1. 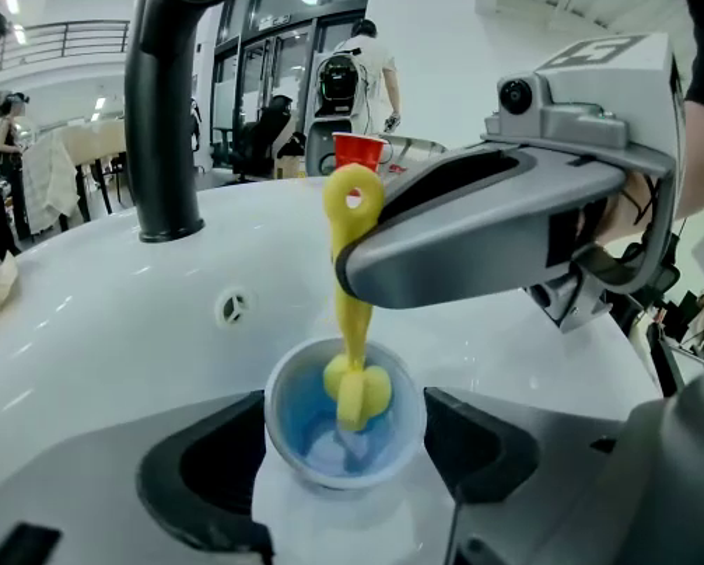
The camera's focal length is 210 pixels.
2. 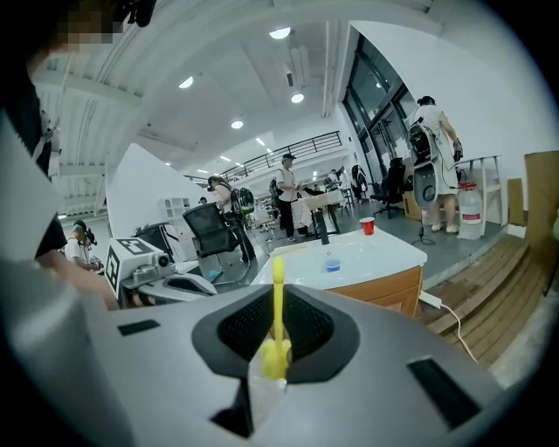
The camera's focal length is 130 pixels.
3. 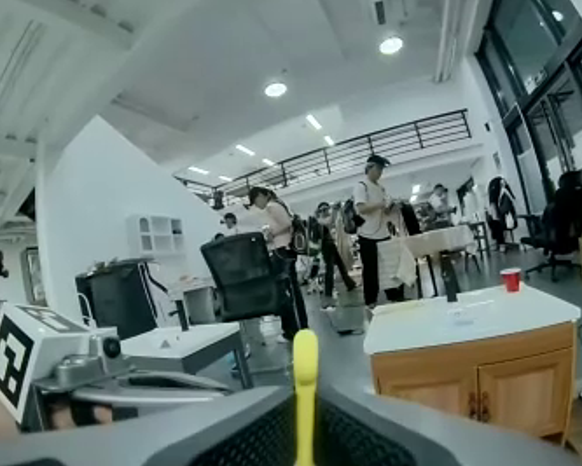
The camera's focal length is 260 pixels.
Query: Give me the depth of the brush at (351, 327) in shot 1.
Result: 8.4 cm
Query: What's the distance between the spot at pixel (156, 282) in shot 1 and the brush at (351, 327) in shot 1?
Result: 10.0 cm
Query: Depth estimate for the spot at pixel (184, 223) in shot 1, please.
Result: 11.5 cm
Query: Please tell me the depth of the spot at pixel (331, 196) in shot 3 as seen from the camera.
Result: 692.7 cm
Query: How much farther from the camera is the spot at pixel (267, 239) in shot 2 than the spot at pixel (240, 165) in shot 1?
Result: 124.2 cm
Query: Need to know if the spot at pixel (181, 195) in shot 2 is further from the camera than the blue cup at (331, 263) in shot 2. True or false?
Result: true
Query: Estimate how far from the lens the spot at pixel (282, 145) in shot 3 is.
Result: 767.2 cm
